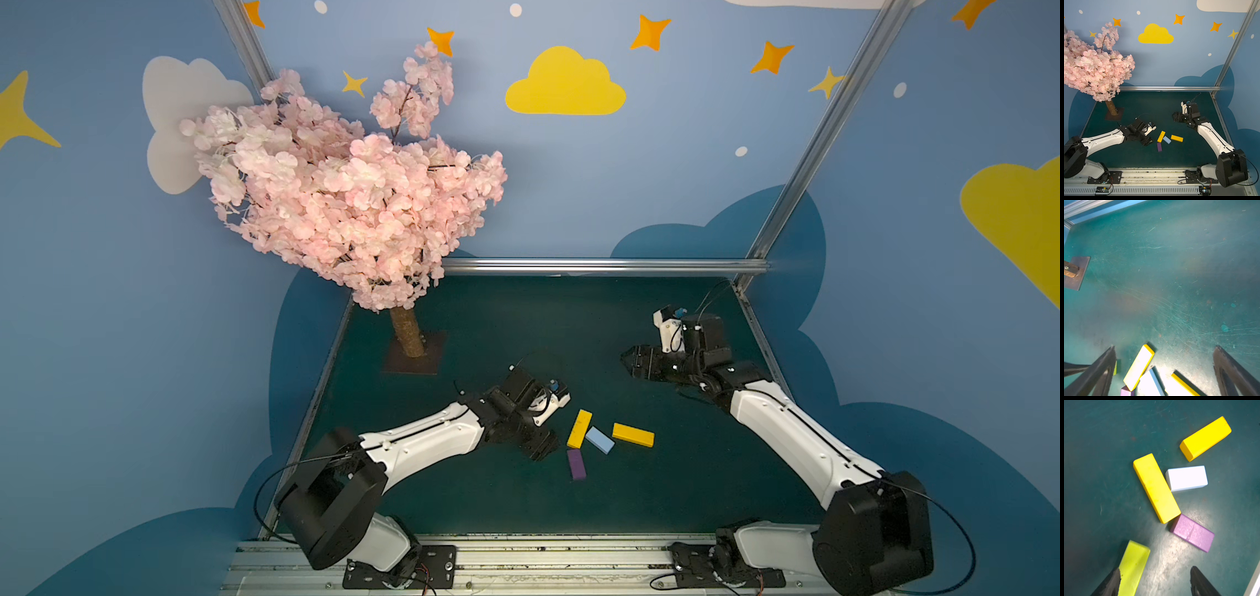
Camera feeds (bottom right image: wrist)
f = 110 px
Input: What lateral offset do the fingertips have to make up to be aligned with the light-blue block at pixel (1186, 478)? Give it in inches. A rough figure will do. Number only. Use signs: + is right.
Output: 2
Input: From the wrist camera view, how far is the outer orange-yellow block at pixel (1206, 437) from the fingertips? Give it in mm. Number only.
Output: 182
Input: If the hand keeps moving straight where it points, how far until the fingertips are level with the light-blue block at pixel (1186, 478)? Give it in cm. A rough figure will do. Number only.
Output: 10
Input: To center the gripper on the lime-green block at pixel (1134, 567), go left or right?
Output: left
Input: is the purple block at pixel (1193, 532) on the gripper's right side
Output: Yes.
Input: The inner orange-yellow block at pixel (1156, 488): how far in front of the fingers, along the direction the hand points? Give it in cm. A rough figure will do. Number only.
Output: 8
